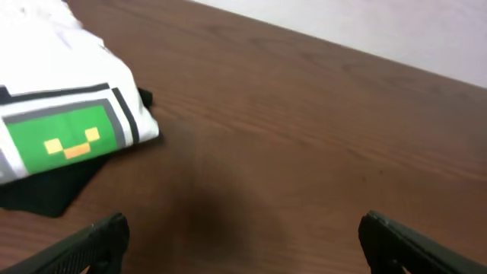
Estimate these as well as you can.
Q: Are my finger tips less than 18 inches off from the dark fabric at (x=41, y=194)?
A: Yes
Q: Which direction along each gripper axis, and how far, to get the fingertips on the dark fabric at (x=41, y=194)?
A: Left 6.6 inches, then down 2.3 inches, then forward 3.5 inches
